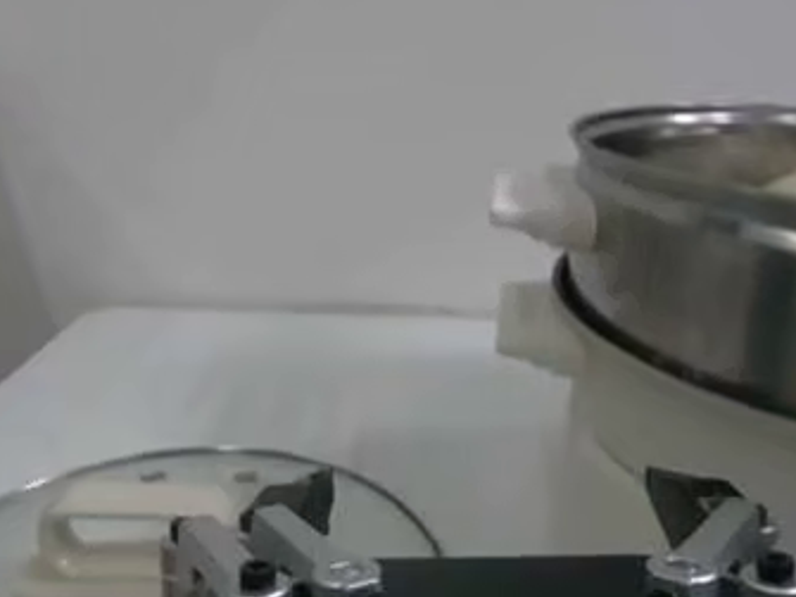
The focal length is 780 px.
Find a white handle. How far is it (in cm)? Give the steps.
Pixel: (542, 205)
Opposite edges: (490, 208), (592, 208)
Size in the image = 592 − 490 = 102 px
Real size ≈ 4.4 cm
Depth = focal length × real size ÷ size in the image = 780 × 4.4 ÷ 102 = 33.6 cm
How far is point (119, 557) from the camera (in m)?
0.352
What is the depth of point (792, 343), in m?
0.253
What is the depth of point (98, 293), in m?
0.736
